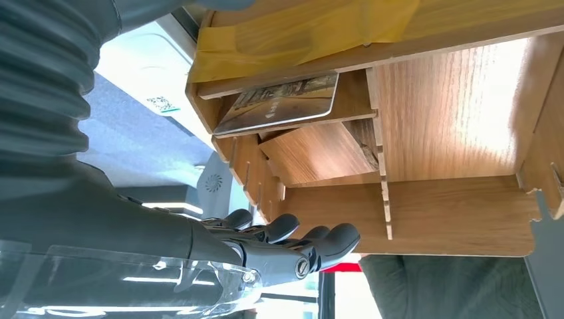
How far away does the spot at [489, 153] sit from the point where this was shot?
Approximately 19.6cm.
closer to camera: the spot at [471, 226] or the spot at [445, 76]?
The spot at [445, 76].
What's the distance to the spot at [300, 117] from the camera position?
Approximately 10.7cm.
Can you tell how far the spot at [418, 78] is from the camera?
Approximately 17.0cm.
